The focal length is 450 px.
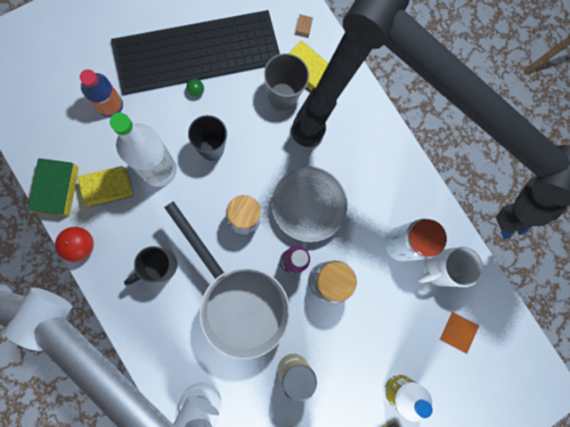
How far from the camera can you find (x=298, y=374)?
815 millimetres

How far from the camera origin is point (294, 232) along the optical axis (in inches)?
37.39

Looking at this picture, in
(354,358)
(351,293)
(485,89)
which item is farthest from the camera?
(354,358)

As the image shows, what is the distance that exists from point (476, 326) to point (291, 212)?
0.471 metres

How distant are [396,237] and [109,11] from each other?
2.641ft

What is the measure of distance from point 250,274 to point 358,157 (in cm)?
35.4

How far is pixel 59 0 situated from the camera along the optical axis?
100.4 centimetres

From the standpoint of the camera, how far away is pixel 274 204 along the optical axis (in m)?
0.946

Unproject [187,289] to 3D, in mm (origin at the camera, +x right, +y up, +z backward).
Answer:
(-204, -159, -939)

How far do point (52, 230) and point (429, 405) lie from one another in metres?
0.811

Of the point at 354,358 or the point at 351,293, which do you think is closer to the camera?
the point at 351,293

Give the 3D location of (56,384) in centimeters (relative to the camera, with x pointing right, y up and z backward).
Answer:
(-79.3, -59.5, -156.1)

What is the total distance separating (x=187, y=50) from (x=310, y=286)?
1.906ft

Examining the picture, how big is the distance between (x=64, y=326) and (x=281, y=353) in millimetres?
445

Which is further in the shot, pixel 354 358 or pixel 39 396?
pixel 39 396

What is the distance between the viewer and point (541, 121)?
1.853 metres

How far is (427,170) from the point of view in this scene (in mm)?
1019

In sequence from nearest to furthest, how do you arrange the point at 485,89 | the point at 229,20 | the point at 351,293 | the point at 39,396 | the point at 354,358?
the point at 485,89
the point at 351,293
the point at 354,358
the point at 229,20
the point at 39,396

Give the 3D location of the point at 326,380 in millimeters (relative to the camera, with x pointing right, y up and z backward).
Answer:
(86, -348, -937)

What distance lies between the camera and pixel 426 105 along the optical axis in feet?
5.975

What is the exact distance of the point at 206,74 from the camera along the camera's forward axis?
39.10 inches

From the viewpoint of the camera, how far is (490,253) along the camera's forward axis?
3.294ft
